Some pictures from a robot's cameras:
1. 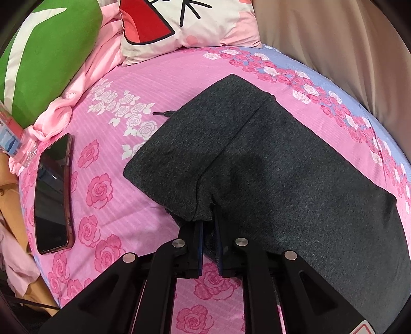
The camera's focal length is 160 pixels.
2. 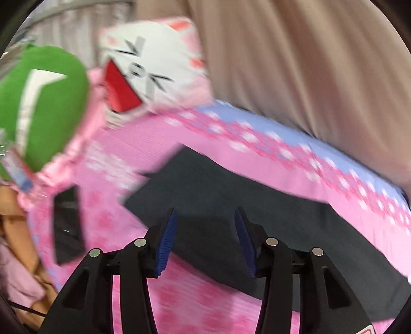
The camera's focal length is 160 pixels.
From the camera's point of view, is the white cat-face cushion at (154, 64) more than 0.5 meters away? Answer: nope
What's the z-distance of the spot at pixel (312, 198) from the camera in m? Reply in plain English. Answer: Its depth is about 0.273 meters.
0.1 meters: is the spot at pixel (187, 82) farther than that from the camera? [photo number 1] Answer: yep
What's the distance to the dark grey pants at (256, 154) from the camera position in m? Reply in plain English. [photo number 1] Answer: About 0.129 meters.
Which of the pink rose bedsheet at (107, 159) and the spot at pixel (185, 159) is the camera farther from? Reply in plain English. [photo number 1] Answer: Looks like the pink rose bedsheet at (107, 159).
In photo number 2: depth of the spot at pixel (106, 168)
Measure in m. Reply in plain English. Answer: Looks like 0.294 meters.
